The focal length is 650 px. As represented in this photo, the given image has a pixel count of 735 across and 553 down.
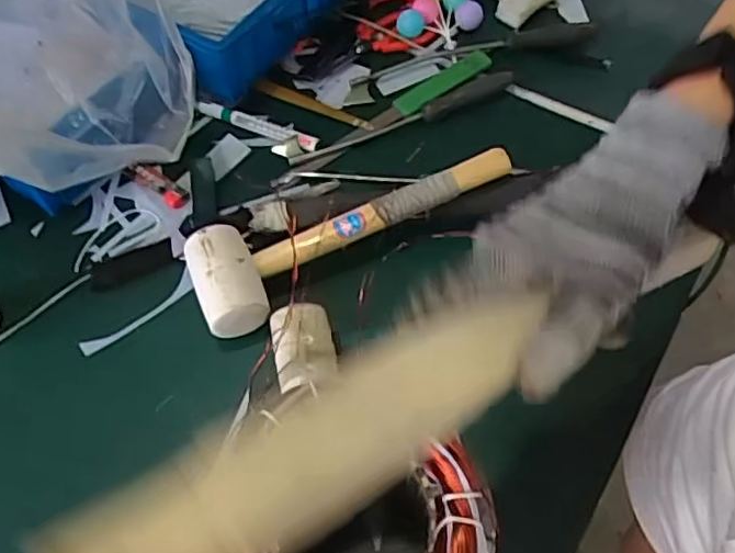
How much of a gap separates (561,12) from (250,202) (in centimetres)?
41.9

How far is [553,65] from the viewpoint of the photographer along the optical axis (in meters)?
0.70

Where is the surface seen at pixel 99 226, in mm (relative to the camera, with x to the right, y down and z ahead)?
(-253, -47, 612)

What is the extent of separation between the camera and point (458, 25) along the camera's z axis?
0.72 metres

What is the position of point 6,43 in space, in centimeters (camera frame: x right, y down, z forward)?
(-35.1, -22.6, 63.1)

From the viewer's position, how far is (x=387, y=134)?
0.65 metres

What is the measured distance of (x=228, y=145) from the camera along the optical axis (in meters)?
0.66

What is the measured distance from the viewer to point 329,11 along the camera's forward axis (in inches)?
28.48

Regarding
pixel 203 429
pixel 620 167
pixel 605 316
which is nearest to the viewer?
pixel 605 316

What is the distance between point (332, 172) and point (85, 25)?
295 mm

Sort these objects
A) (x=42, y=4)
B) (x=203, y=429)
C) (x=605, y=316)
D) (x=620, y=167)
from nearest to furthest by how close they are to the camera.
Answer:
(x=605, y=316)
(x=620, y=167)
(x=203, y=429)
(x=42, y=4)

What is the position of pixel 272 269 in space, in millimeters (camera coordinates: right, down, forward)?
(-81, -6, 556)

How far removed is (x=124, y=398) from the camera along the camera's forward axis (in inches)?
21.19

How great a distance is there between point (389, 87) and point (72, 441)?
1.496 ft

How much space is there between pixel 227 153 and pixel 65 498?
34.5 centimetres

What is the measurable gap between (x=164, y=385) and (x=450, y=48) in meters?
0.46

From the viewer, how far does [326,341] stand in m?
0.51

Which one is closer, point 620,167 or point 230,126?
point 620,167

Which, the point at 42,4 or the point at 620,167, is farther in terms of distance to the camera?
the point at 42,4

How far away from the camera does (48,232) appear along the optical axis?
61.9 cm

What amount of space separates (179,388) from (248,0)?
434 millimetres

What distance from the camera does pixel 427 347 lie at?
272mm

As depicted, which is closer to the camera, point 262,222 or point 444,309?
point 444,309
